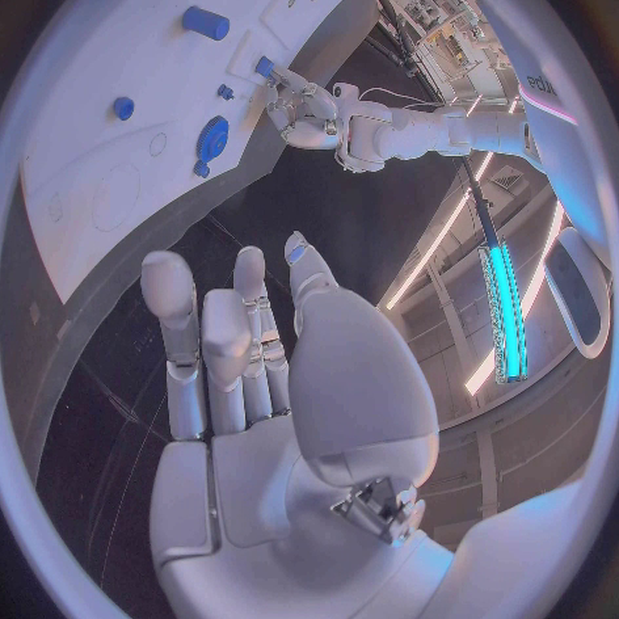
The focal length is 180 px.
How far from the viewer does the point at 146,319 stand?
52.3cm

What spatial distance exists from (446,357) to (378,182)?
2283mm

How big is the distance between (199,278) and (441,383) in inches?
118.39

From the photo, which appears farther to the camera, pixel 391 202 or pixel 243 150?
pixel 391 202

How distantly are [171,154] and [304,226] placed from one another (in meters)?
0.946

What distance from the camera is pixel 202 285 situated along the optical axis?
0.758m

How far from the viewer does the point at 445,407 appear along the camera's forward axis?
6.755ft

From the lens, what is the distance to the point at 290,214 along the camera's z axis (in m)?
0.989

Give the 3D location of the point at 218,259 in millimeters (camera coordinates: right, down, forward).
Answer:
(-481, -215, 844)

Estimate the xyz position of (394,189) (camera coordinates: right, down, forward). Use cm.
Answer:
(58.7, -66.0, 103.5)

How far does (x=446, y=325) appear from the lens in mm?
2148

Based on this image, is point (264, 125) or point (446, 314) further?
point (446, 314)

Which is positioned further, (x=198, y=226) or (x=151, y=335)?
(x=198, y=226)

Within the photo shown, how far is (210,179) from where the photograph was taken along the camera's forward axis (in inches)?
11.04

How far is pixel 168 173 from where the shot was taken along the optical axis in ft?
0.510

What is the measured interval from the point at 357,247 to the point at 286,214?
0.508 meters

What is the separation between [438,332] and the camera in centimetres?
218.8

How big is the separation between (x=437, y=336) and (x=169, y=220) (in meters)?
2.916

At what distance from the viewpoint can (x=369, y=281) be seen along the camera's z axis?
50.75 inches

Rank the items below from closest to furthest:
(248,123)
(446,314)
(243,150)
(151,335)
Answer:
(248,123)
(243,150)
(151,335)
(446,314)

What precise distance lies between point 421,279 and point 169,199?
3435 mm

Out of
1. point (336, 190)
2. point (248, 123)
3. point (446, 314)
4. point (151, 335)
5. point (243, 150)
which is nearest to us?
point (248, 123)

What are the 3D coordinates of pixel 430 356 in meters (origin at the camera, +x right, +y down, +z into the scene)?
(1.780, 0.545, 2.213)
